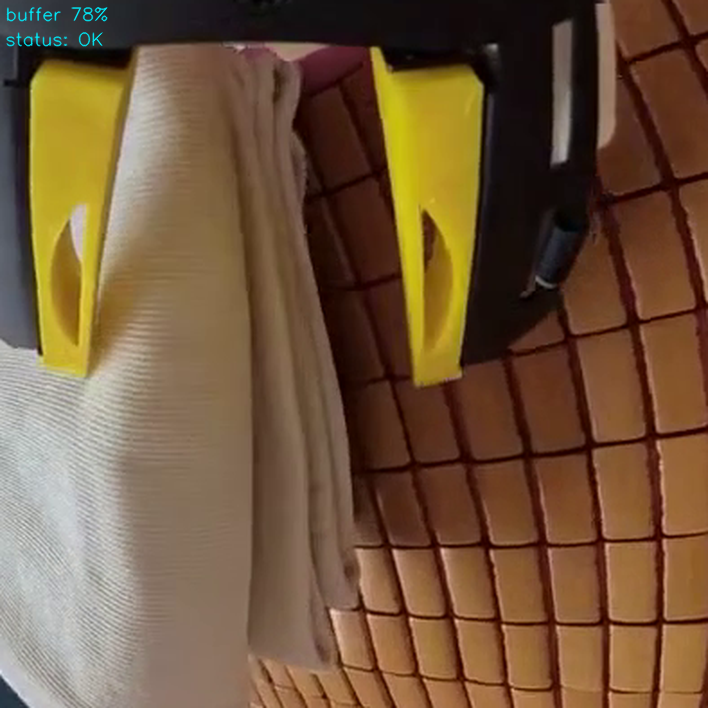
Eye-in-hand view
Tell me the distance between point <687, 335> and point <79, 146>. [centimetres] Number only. 18.6
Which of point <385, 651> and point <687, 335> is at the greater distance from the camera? point <385, 651>
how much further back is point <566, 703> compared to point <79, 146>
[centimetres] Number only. 14.5
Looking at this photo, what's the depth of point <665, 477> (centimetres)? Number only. 17.3
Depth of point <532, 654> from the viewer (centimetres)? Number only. 21.3
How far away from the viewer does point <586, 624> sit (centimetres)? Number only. 19.8
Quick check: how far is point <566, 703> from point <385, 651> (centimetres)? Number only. 10.4
